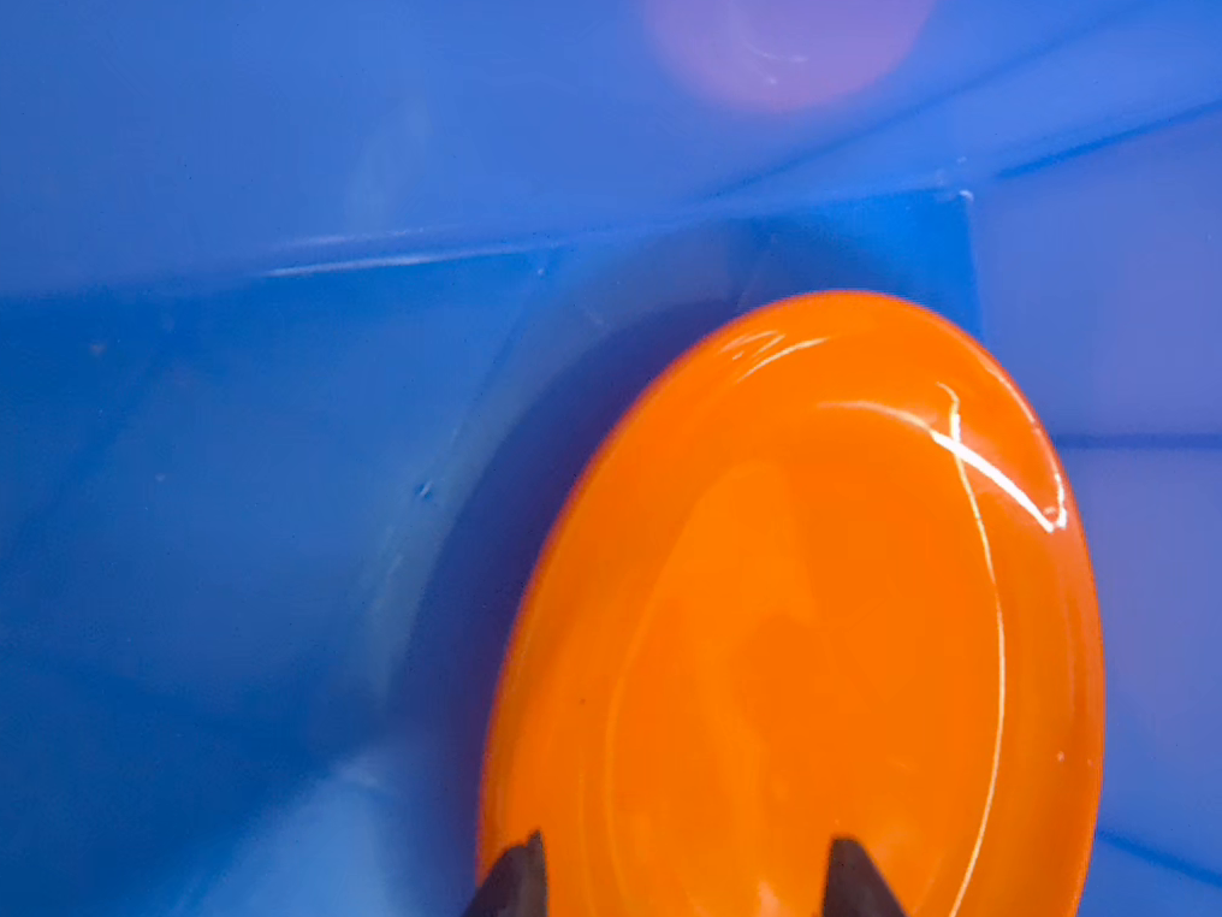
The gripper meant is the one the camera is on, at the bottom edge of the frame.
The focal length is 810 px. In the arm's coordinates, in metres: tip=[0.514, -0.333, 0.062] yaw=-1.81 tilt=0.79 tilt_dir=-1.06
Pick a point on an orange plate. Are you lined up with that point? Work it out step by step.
Orange plate: at (810, 637)
Where the gripper would land if lowered straight down: (573, 814)
Gap right in the image ≈ 0.047 m
Gap up in the image ≈ 0.018 m
Image right, in the arm's axes = (cos(yaw), sin(yaw)) = (cos(-1.81), sin(-1.81)) = (-0.237, -0.972)
Image up, in the arm's axes = (-sin(yaw), cos(yaw)) = (0.972, -0.237)
Move = gap right * image right + gap up * image up = 0.047 * (-0.237, -0.972) + 0.018 * (0.972, -0.237) = (0.006, -0.050) m
New position = tip + move = (0.514, -0.333) + (0.006, -0.050) = (0.520, -0.383) m
Distance to move = sqrt(0.006^2 + (-0.050)^2) = 0.050 m
Lined up (within 0.02 m)? 0.050 >= 0.02, so no
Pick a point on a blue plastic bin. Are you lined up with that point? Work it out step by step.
Blue plastic bin: at (57, 877)
Where the gripper would land if lowered straight down: (573, 814)
Gap right in the image ≈ -0.058 m
Gap up in the image ≈ 0.003 m
Image right, in the arm's axes = (cos(yaw), sin(yaw)) = (cos(-1.81), sin(-1.81)) = (-0.237, -0.972)
Image up, in the arm's axes = (-sin(yaw), cos(yaw)) = (0.972, -0.237)
Move = gap right * image right + gap up * image up = -0.058 * (-0.237, -0.972) + 0.003 * (0.972, -0.237) = (0.017, 0.056) m
New position = tip + move = (0.514, -0.333) + (0.017, 0.056) = (0.531, -0.277) m
Distance to move = sqrt(0.017^2 + 0.056^2) = 0.059 m
Lined up (within 0.02 m)? 0.059 >= 0.02, so no
